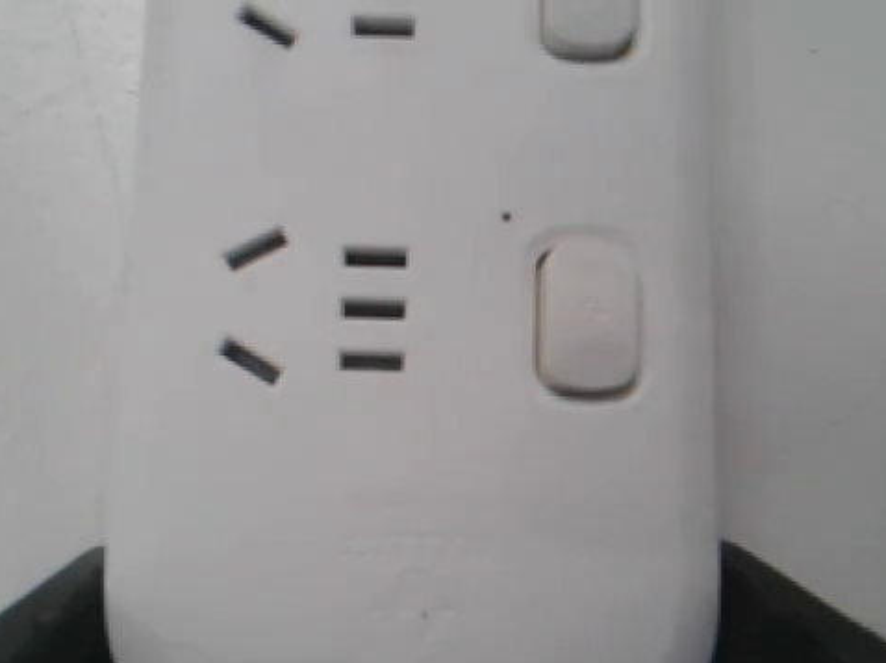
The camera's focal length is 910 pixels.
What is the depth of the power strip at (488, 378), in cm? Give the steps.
Physical span ≈ 6.6 cm
Endpoints: (134, 378), (710, 378)
Span in pixels = 710 − 134 = 576 px
Distance = focal length × physical span / span in pixels = 910 × 6.6 / 576 = 10.4 cm
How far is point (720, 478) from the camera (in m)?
0.135
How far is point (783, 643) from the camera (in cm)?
9.2
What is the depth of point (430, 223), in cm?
10.4
